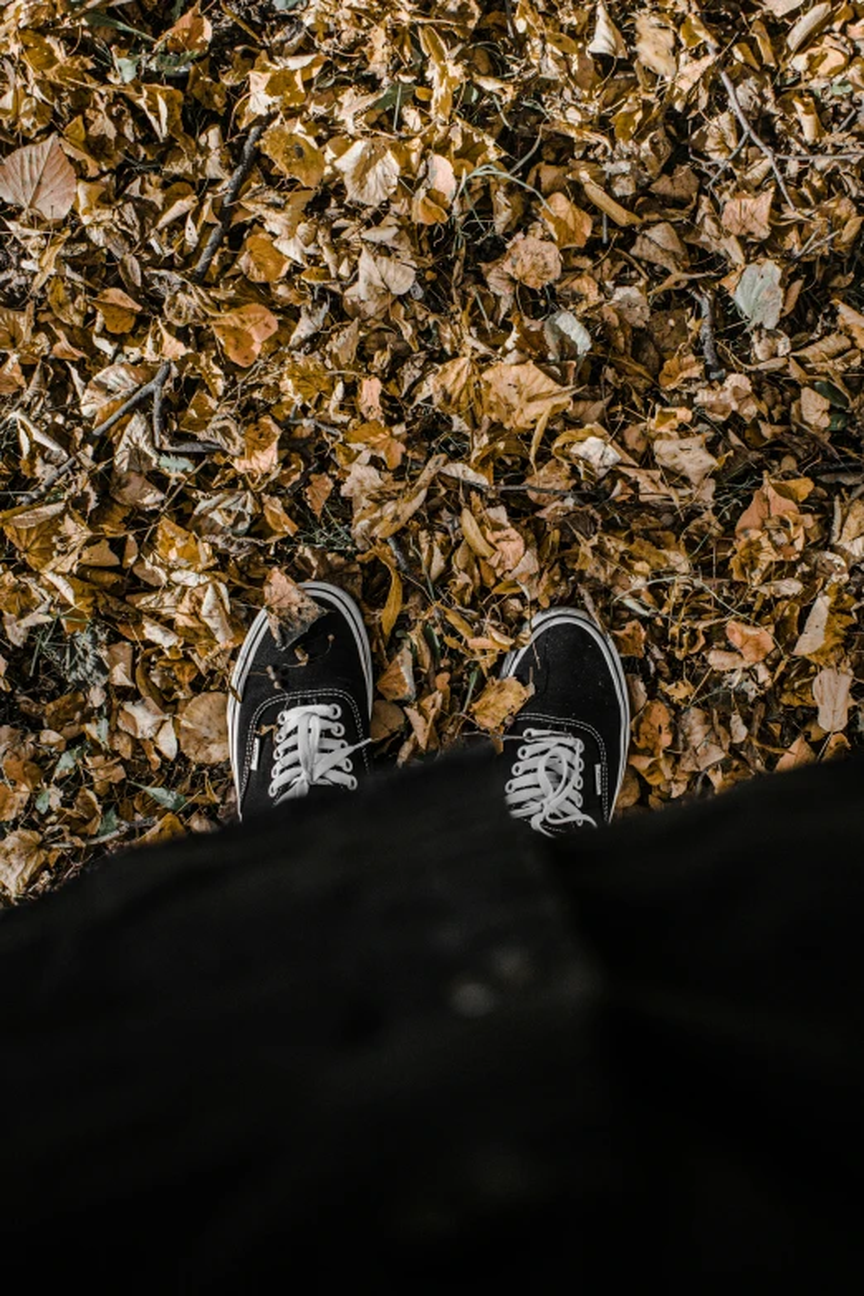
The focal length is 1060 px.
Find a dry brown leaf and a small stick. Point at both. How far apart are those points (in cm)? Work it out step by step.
Dry brown leaf: at (522, 396), depth ≈ 72.6 cm
Small stick: at (747, 124), depth ≈ 73.1 cm
Offset in the image plane ≈ 24.5 cm
Depth offset = 73.1 - 72.6 = 0.5 cm
Distance = √(offset in the image plane² + depth offset²) = √(24.5² + 0.5²) = 24.5 cm
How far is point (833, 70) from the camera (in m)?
0.729
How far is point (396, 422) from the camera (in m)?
0.748
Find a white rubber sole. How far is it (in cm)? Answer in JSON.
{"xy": [260, 631], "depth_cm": 76.5}
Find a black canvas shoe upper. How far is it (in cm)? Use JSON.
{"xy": [302, 705], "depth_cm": 76.9}
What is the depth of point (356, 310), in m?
0.737
